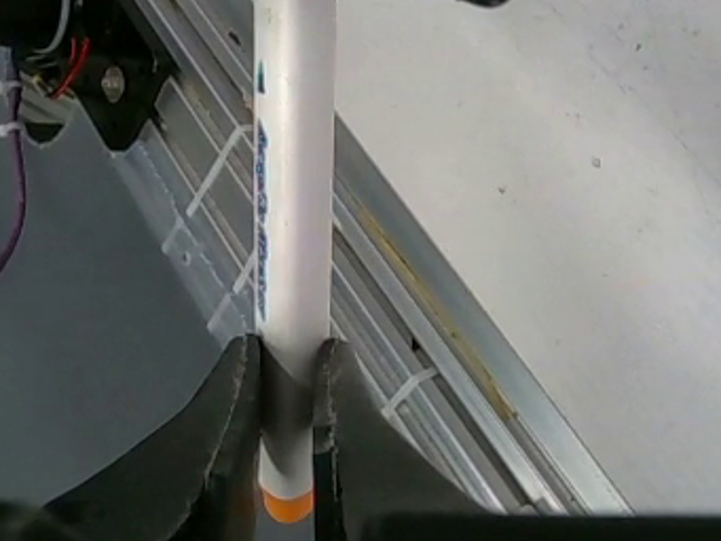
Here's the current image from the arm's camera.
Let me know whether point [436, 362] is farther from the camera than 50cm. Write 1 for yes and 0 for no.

0

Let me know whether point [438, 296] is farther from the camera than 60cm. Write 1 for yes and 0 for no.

0

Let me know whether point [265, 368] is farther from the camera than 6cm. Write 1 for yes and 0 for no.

1

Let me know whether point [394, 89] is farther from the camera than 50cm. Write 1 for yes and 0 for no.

0

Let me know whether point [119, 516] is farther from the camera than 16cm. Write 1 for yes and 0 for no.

0

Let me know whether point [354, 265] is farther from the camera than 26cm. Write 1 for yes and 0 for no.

1

